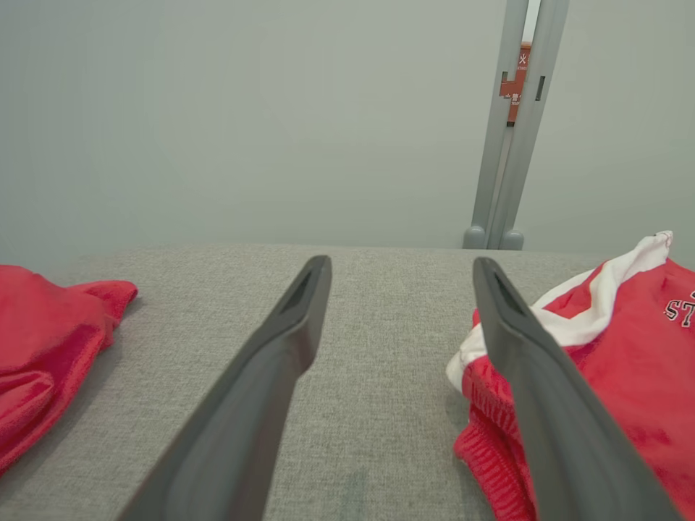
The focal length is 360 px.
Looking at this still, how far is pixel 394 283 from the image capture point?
28.4 centimetres

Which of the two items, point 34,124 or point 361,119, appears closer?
point 361,119

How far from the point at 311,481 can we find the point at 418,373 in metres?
0.08

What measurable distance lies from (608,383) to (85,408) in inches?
10.67

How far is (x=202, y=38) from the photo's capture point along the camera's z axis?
51.2cm

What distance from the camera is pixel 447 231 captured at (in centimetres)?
63.8

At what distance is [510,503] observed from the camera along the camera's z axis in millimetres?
131

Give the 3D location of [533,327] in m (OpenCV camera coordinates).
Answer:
(0.041, 0.015, 0.074)

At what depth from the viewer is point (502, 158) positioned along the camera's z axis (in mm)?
556

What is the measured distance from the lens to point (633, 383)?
0.510 feet

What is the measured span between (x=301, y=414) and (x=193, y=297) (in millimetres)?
140

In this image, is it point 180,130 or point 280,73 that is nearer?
point 280,73

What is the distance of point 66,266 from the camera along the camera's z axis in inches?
13.68

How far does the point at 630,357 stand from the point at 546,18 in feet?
1.59

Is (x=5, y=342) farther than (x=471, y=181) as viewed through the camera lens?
No

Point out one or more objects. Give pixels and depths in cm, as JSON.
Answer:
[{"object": "shorts", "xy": [659, 375], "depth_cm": 15.7}, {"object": "grey post", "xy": [522, 125], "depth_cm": 51.7}]

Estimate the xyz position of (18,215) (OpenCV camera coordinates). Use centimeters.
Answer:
(-61.1, -8.3, 70.4)

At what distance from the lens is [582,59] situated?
453mm
